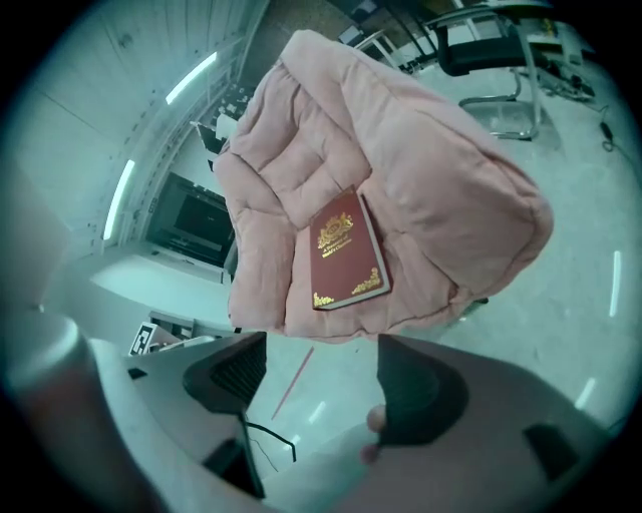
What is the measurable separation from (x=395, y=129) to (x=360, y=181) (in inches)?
10.41

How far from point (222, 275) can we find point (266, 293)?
391.0cm

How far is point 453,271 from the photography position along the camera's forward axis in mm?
144

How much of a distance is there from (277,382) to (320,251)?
4.131 feet

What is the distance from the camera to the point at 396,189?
0.15 m

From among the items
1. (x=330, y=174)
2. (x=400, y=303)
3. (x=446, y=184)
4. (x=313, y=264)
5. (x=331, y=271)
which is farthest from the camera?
(x=330, y=174)

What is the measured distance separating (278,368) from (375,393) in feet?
2.84

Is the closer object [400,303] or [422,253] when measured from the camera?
[422,253]

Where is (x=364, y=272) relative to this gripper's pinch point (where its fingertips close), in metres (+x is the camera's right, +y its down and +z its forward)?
(0.080, -0.032, 0.146)

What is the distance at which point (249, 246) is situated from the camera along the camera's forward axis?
0.45 meters

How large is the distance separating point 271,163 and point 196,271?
3633 millimetres

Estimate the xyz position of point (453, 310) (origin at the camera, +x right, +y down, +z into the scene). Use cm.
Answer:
(18.5, 7.1, 16.6)

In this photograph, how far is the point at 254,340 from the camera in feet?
0.24

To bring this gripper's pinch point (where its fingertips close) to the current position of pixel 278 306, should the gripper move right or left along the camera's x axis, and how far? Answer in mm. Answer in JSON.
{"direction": "left", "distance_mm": 115}

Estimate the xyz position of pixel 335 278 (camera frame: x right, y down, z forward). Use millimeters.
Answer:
(27, 36, 297)

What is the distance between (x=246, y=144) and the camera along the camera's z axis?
0.44 metres

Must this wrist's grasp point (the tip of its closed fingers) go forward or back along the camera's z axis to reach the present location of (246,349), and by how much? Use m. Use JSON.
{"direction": "back", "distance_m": 0.043}

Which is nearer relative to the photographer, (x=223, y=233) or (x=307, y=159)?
(x=307, y=159)

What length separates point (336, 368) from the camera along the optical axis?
725 millimetres

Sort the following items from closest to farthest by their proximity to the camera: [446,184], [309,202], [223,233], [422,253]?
[446,184] < [422,253] < [309,202] < [223,233]

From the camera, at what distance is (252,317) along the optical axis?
1.244 ft

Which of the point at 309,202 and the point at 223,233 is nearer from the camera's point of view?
the point at 309,202

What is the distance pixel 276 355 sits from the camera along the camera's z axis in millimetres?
1158

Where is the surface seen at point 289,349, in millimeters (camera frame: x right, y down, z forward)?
(-254, 700, 1069)

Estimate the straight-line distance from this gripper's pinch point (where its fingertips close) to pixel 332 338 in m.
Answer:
0.26

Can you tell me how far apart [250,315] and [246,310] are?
0.02 m

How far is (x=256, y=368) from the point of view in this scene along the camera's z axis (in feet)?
0.23
